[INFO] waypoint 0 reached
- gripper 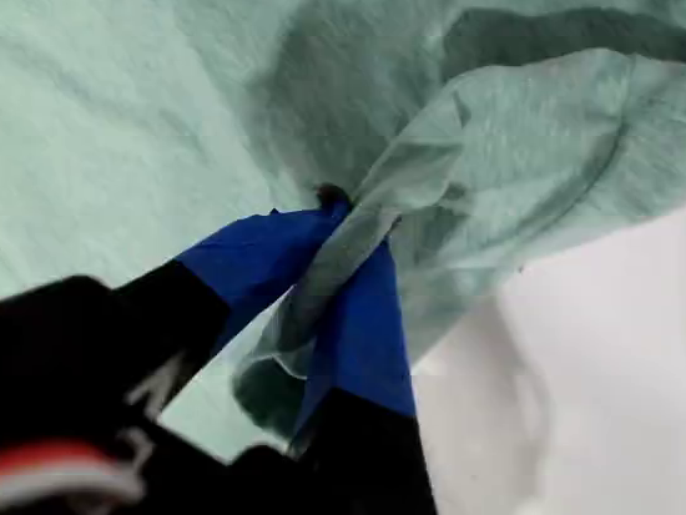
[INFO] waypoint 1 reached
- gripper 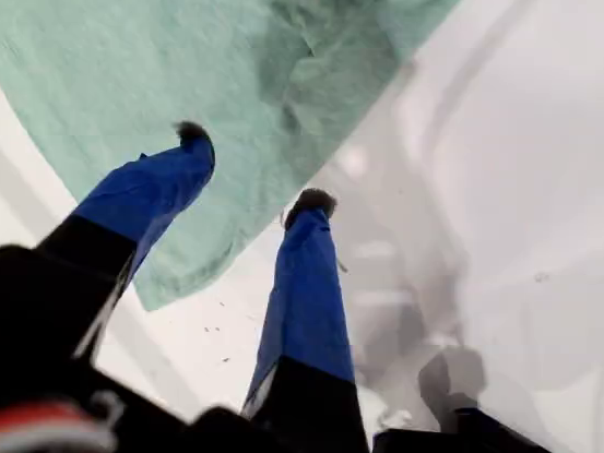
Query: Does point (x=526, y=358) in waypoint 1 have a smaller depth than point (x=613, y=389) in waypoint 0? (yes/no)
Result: No
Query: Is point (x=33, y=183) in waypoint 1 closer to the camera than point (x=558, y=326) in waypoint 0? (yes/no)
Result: No
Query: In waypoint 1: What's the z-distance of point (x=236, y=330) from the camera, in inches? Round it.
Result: 14 inches
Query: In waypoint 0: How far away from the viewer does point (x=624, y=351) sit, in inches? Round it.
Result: 8 inches
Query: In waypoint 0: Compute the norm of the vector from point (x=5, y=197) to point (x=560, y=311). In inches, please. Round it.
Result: 10 inches
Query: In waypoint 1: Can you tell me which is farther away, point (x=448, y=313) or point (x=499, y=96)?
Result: Point (x=448, y=313)
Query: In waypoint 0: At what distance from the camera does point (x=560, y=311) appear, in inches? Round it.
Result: 8 inches
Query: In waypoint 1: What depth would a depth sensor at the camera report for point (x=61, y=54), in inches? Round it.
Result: 12 inches
